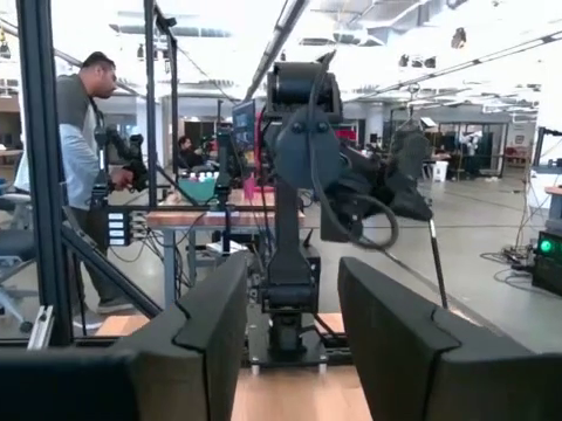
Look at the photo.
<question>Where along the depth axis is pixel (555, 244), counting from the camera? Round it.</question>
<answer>Around 124 inches.</answer>
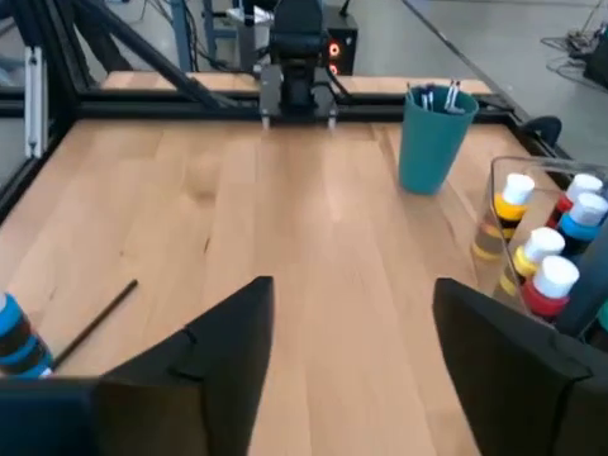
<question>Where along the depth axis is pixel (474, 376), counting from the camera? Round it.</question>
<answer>Around 3 inches.</answer>
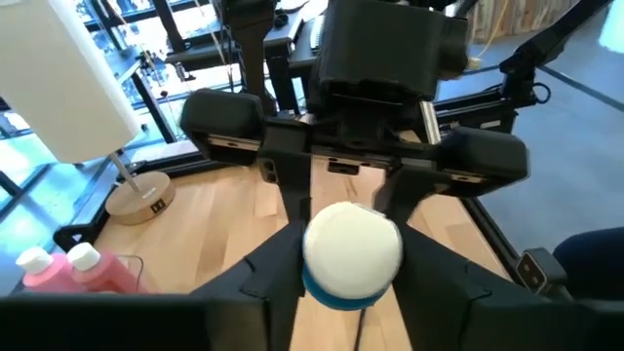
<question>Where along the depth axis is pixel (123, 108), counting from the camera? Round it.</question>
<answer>Around 23 inches.</answer>
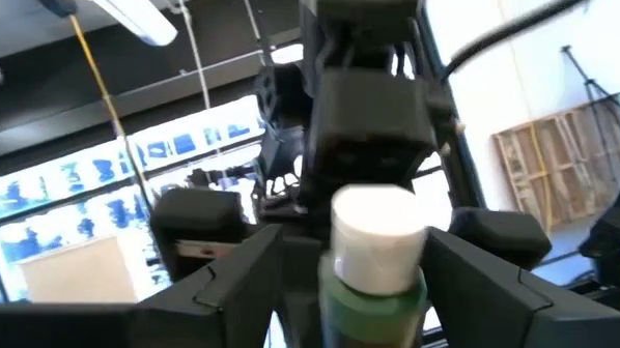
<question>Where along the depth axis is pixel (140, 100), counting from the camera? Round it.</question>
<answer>Around 128 inches.</answer>
